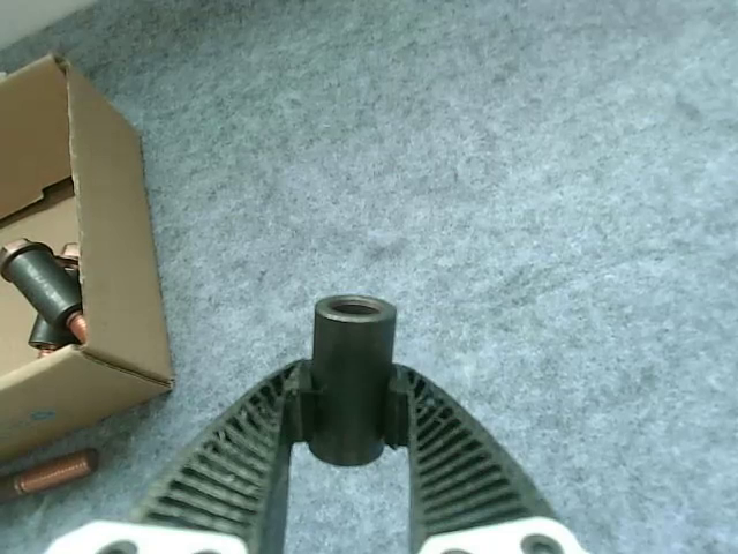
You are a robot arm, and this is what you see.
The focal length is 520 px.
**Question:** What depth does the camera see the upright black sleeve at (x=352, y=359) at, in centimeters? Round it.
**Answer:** 11

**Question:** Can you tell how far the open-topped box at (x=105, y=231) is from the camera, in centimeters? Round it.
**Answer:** 20

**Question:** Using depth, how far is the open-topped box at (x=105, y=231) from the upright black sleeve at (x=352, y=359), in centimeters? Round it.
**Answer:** 14

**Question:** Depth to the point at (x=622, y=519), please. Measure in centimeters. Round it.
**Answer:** 15

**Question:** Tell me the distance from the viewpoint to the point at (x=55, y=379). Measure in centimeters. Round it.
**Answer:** 17

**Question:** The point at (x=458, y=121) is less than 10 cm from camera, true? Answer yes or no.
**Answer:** No.

